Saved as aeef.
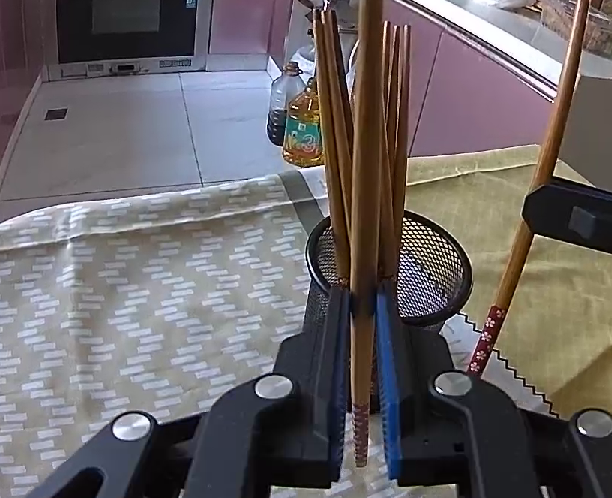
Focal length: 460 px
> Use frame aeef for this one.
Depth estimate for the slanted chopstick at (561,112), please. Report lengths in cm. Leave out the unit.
14.6
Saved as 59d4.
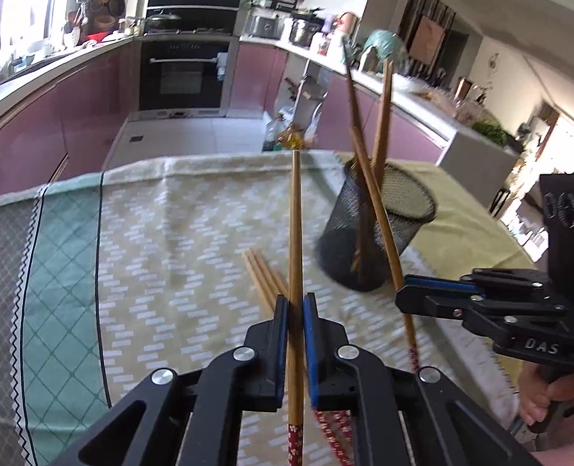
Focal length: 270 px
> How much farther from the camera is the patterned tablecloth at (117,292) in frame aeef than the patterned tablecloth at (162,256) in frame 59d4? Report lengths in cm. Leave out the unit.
10.5
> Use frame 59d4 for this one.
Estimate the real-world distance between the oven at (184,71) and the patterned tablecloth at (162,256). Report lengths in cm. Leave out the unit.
221.3
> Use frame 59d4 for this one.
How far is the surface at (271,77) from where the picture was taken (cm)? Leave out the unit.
206.4
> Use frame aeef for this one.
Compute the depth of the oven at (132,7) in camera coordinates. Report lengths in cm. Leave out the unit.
195.7
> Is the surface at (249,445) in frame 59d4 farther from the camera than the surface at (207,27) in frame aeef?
No.
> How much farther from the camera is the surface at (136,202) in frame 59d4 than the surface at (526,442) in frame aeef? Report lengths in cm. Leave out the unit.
17.5
